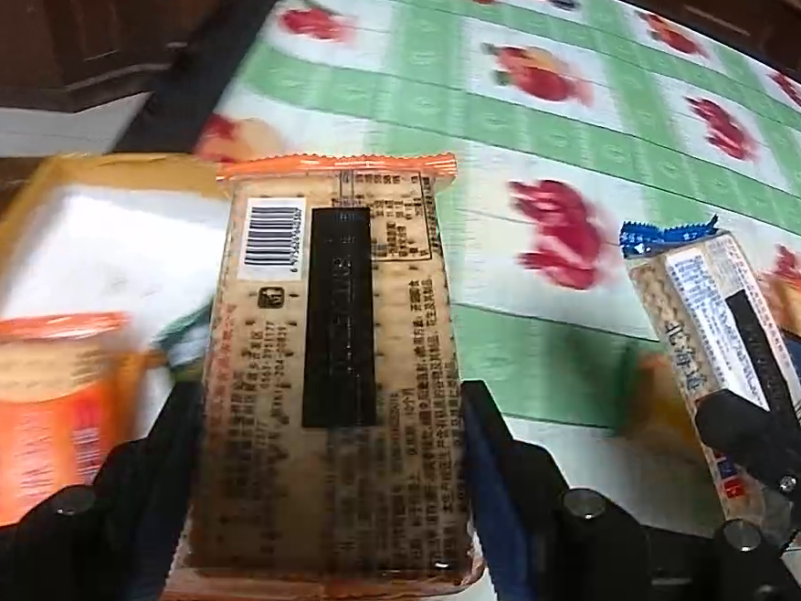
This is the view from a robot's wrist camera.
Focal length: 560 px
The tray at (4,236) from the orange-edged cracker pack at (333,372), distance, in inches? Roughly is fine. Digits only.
7

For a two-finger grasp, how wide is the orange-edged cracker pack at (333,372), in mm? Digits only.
52

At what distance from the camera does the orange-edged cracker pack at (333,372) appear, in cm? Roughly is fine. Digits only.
11

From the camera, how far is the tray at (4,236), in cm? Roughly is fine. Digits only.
22

